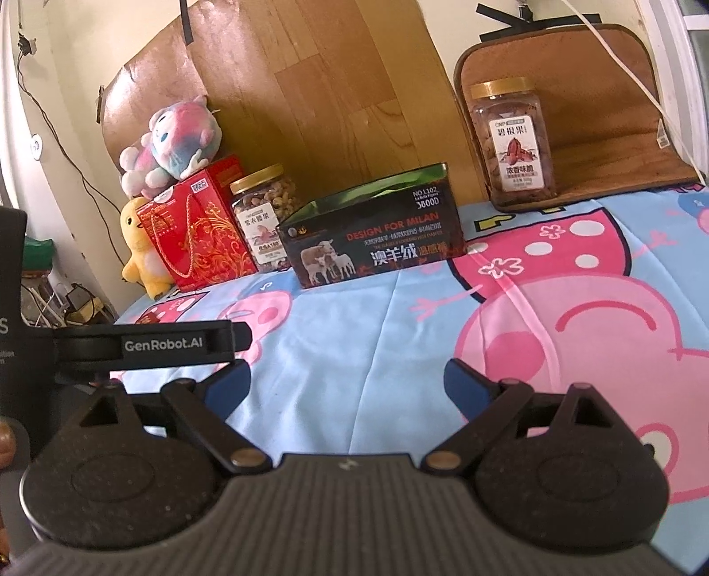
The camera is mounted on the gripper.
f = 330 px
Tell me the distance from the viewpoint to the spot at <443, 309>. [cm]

Approximately 26.0 cm

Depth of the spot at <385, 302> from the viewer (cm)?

Approximately 30.2 cm

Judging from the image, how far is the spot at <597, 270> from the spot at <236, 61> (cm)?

Approximately 60.7 cm

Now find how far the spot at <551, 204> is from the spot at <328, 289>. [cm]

Approximately 28.7 cm

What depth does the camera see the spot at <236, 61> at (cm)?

Approximately 46.2 cm

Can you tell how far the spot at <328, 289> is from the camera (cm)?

Approximately 37.1 cm

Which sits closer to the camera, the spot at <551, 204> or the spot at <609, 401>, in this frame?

The spot at <609, 401>

